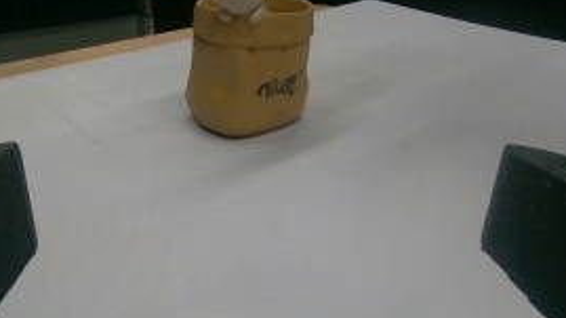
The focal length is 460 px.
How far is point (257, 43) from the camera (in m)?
0.269
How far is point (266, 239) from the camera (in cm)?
21.7
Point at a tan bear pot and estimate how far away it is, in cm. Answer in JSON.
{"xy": [247, 87], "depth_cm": 28.0}
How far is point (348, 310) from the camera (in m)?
0.181
